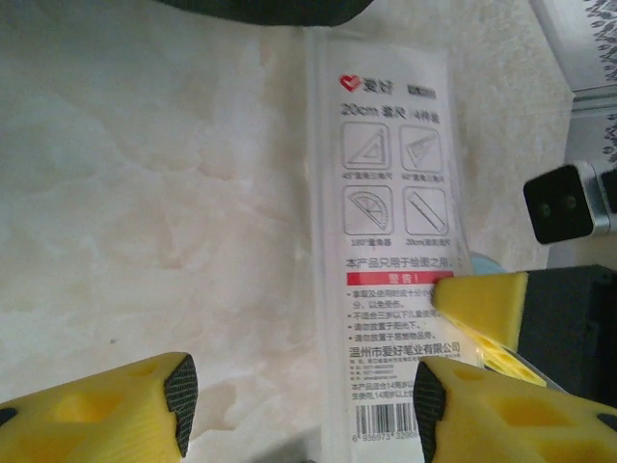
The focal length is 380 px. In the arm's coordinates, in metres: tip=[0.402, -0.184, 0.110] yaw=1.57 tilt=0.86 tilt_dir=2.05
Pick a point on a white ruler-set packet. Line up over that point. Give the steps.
White ruler-set packet: pixel (388, 236)
Where the gripper would land: (143, 300)
Offset right in the picture ≈ 0.092 m
Offset up in the picture ≈ 0.026 m
Picture right, in the arm's axes = (cos(yaw), sin(yaw)) = (cos(1.57), sin(1.57)) = (0.001, 1.000)
Picture up, in the arm's axes = (-sin(yaw), cos(yaw)) = (-1.000, 0.001)
Move = offset right * picture right + offset up * picture up = 0.092 * (0.001, 1.000) + 0.026 * (-1.000, 0.001) = (-0.026, 0.092) m
Goal = tip + move = (0.402, -0.184) + (-0.026, 0.092) = (0.376, -0.092) m
Distance to move = sqrt((-0.026)^2 + 0.092^2) = 0.096 m
Lined up already (within 0.02 m)? 0.096 >= 0.02, so no
